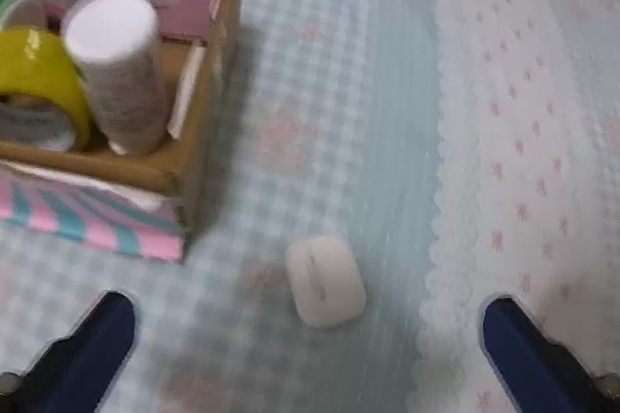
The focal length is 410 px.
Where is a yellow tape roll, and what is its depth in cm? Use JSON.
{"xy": [19, 88], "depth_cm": 18.1}
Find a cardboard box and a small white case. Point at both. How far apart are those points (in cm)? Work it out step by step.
Cardboard box: pixel (190, 146), depth ≈ 17.8 cm
Small white case: pixel (326, 281), depth ≈ 24.2 cm
Difference in the image plane ≈ 9.8 cm
Depth difference = 24.2 - 17.8 = 6.4 cm
Total distance = √(difference in the image plane² + depth difference²) = √(9.8² + 6.4²) = 11.7 cm
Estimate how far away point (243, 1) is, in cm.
33.0
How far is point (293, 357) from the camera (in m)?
0.222
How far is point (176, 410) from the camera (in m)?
0.198
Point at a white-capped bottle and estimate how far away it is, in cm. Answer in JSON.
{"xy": [119, 68], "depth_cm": 18.1}
